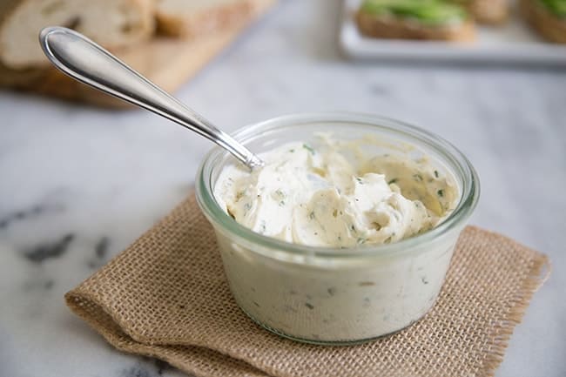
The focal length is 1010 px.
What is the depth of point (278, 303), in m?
0.368
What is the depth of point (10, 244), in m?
0.447
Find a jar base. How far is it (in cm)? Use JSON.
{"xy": [326, 341], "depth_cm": 37.3}
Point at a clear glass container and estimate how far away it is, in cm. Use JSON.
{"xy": [338, 272], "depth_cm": 35.2}
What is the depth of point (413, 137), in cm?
42.0
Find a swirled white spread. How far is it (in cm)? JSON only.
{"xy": [336, 194], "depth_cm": 38.6}
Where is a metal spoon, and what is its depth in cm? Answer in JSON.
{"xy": [130, 85], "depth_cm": 38.7}
